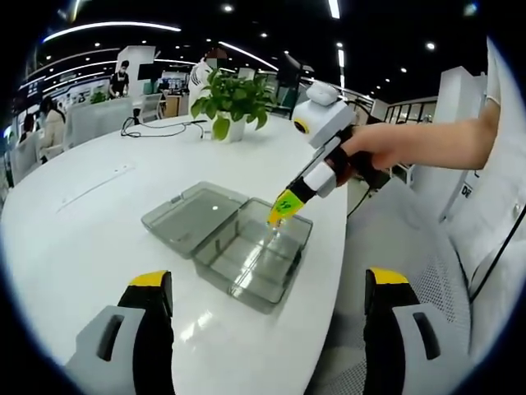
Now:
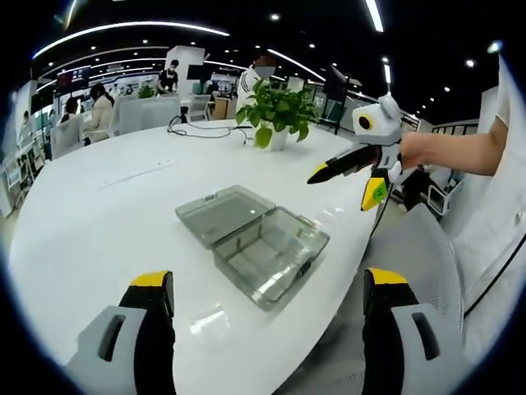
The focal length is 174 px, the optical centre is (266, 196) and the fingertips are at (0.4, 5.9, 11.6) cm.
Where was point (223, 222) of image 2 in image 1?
[194, 225]
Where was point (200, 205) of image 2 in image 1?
[167, 209]
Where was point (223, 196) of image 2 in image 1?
[189, 195]
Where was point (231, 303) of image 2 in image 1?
[223, 311]
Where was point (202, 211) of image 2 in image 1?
[170, 215]
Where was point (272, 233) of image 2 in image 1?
[249, 228]
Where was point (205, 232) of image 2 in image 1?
[179, 239]
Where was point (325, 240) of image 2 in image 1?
[309, 227]
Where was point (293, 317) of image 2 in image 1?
[295, 314]
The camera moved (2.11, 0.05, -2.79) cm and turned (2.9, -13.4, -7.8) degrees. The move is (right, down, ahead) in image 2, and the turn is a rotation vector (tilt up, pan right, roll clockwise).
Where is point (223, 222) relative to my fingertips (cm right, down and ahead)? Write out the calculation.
Same point in image 1: (194, 225)
Lens distortion: too large to triangulate
Estimated depth ≈ 29.1 cm
Right of the camera ≈ -7.6 cm
Down from the camera ≈ 4.5 cm
Offset = (right, down, depth) - fingertips = (-7.6, 4.5, 29.1) - (0.4, 5.9, 11.6) = (-8.0, -1.4, 17.5) cm
Is that point where the fingertips would close? no
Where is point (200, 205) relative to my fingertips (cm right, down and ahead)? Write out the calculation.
Same point in image 1: (167, 209)
Lens distortion: too large to triangulate
Estimated depth ≈ 31.6 cm
Right of the camera ≈ -12.7 cm
Down from the camera ≈ 1.7 cm
Offset = (right, down, depth) - fingertips = (-12.7, 1.7, 31.6) - (0.4, 5.9, 11.6) = (-13.1, -4.2, 20.0) cm
Is that point where the fingertips would close? no
